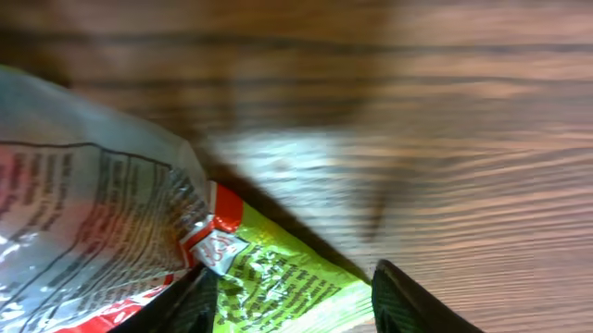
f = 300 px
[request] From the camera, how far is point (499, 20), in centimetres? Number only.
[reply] 6.4
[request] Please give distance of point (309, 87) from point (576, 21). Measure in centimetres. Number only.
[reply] 5.9
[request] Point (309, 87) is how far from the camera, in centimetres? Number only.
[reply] 7.0
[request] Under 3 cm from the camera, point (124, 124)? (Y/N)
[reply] N
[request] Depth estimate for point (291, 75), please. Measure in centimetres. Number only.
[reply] 6.8
